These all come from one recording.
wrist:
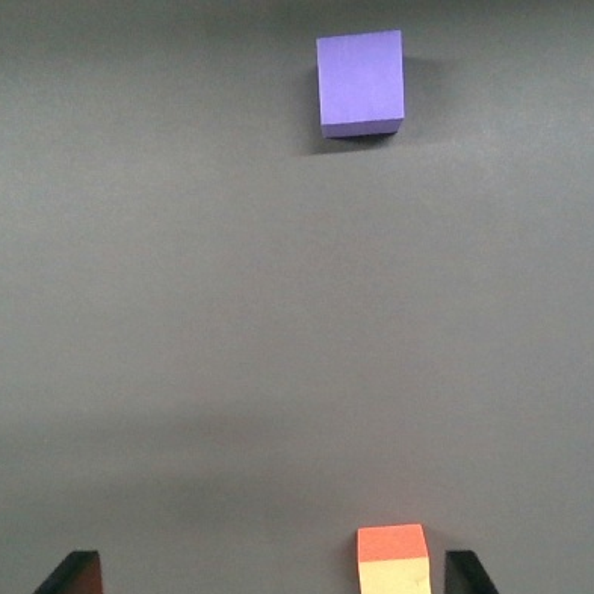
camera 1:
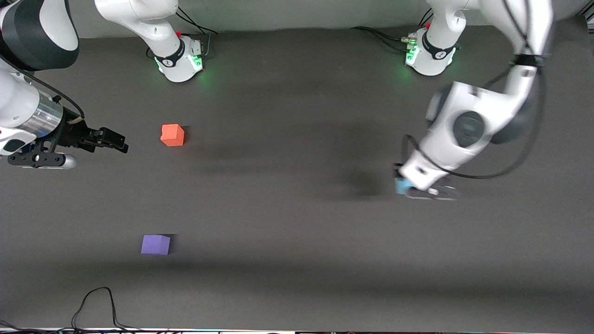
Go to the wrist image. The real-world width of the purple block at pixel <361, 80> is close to 2.5 inches.
